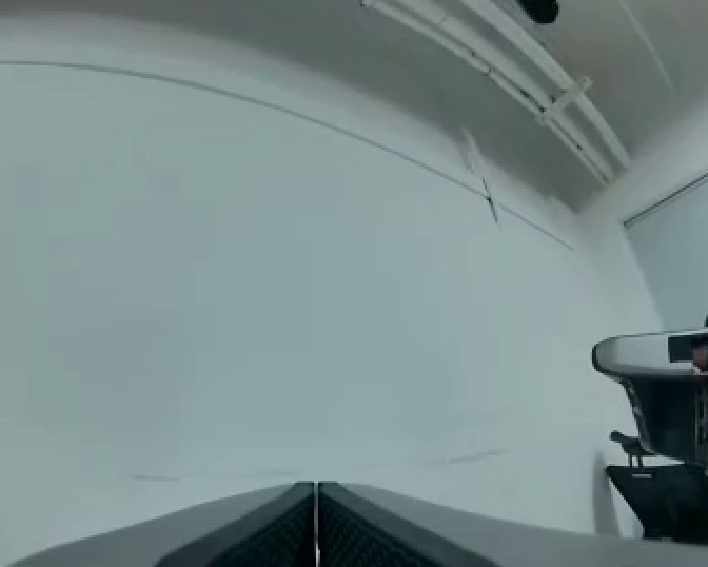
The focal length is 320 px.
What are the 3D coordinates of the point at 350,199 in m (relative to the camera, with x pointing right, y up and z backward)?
(-0.007, 0.257, -0.968)

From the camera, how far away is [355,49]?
1678 millimetres

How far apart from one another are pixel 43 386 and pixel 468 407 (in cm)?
98.7

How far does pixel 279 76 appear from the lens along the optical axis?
1169 millimetres

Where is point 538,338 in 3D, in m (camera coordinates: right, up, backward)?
(0.746, -0.201, -1.197)

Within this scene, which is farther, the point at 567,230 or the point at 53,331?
the point at 567,230

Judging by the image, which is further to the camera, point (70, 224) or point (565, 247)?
point (565, 247)

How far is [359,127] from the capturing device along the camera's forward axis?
3.930ft

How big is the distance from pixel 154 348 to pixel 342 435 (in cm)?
41.3

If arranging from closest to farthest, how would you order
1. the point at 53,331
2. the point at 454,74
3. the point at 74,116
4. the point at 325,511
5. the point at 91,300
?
the point at 325,511, the point at 53,331, the point at 91,300, the point at 74,116, the point at 454,74

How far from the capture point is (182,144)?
0.750 metres

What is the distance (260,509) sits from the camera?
76 millimetres

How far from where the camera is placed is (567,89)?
5.071ft

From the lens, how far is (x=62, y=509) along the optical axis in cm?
29.9

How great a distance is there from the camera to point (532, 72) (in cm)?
152.1

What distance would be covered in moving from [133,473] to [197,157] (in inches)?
29.29

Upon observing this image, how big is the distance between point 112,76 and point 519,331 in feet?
5.288

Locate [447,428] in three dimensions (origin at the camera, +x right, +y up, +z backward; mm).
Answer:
(251, -369, -762)

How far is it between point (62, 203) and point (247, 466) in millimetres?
679

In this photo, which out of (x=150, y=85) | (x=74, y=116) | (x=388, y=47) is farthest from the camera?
(x=388, y=47)

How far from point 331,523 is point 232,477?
507 millimetres

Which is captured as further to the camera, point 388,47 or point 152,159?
point 388,47

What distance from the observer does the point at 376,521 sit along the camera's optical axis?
7.1cm
